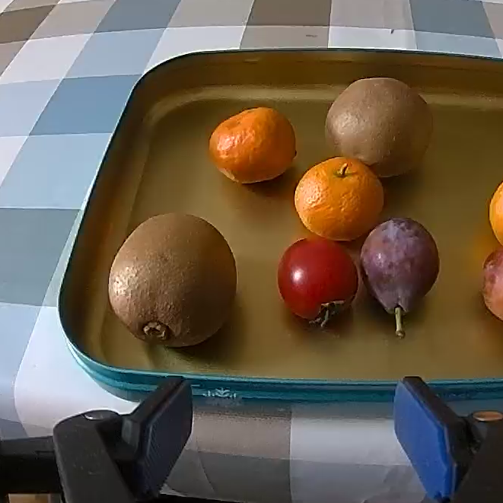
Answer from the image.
Q: Out of the kiwi and the tomato @ (318, 281), which is larger in reality?
A: The kiwi
Q: Would moving the dark plum left or right bring it to the horizontal centre of the image?
A: Left
Q: How should the kiwi @ (173, 278) be displaced, using the camera's left/right, up/down and forward/back directions, so that it sits where the dark plum @ (399, 259) is? [mm]
A: Right 92mm; up 7mm; forward 21mm
Q: Which direction, right or left, gets the tomato @ (318, 281) over to the dark plum?
A: Right
Q: Does the dark plum have a width smaller than 60mm?
A: Yes
